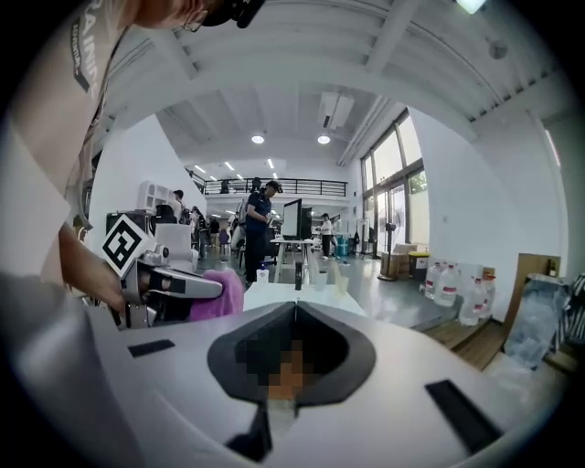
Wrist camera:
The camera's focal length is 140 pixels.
**Question:** Please report the distance between the lens and point (200,260). Tell me briefly.
**Answer:** The distance between the lens and point (200,260) is 3.44 metres.

**Question:** Is point (372,223) or point (404,228) the nearer one? Answer in a sentence.
**Answer:** The nearer to the camera, of point (372,223) and point (404,228), is point (404,228).

**Question:** Estimate the distance between the camera and point (204,139). Answer in a sentence.
**Answer:** Seen from the camera, point (204,139) lies at a depth of 5.75 metres.

**Question:** Estimate the distance between the camera and point (186,140). Tell me briefly.
**Answer:** The z-distance from the camera to point (186,140) is 5.37 metres.

